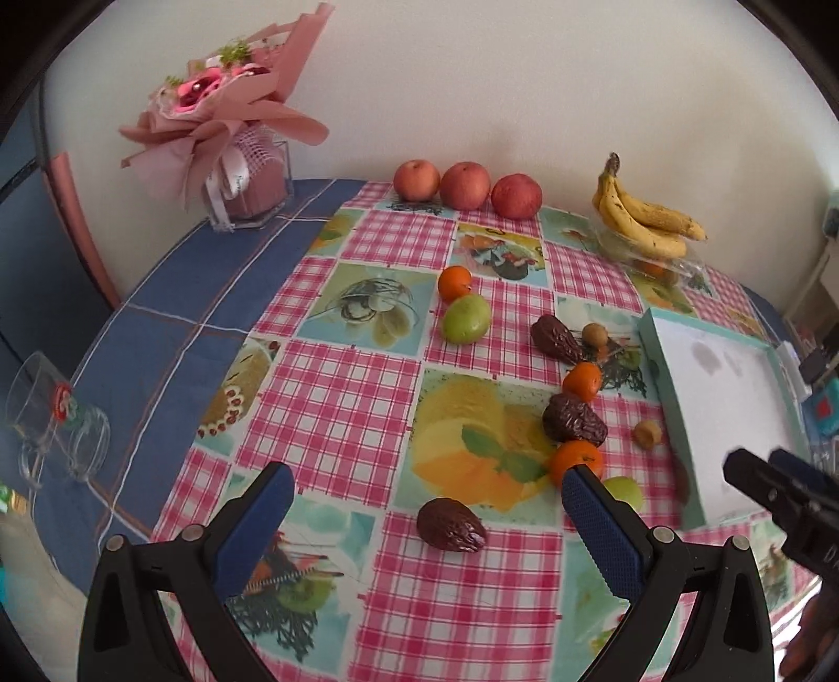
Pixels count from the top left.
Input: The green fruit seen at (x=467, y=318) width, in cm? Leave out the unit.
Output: 4.1
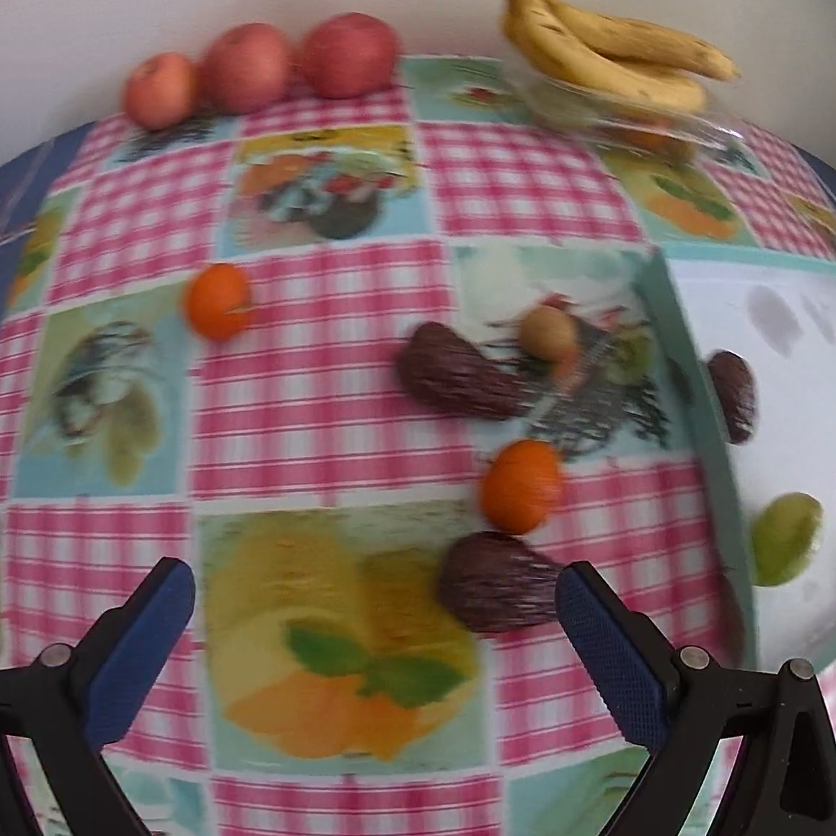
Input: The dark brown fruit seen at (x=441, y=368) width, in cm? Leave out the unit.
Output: 2.8
